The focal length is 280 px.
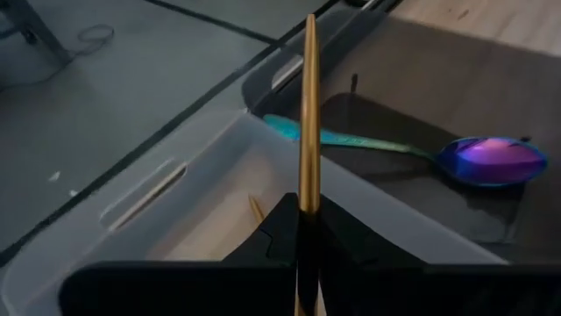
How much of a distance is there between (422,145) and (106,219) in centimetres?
23.7

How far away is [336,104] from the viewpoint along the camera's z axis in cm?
27.8

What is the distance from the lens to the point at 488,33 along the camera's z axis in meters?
0.333

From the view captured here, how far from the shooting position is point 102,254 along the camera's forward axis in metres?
0.164

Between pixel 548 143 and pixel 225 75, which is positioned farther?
pixel 225 75

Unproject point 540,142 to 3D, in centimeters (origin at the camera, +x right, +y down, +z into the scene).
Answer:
(21.4, -1.5, 23.3)

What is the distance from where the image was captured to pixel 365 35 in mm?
347

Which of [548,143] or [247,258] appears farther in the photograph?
[548,143]

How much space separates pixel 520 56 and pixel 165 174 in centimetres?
37.3

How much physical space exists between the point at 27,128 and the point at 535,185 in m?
2.209

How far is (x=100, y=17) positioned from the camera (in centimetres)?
245.4

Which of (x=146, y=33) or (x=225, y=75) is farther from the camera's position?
(x=146, y=33)

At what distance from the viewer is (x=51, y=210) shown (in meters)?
1.285

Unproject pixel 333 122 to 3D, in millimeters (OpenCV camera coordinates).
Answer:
(47, -35, 263)

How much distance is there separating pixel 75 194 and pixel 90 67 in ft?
3.654

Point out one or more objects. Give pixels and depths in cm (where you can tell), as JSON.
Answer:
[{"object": "purple bowl", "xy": [491, 160], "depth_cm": 20.1}, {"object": "gold spoon", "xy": [307, 115]}, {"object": "clear bin", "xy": [176, 188]}]

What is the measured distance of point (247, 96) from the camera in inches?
7.48

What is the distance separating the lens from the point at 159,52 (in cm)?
200.6
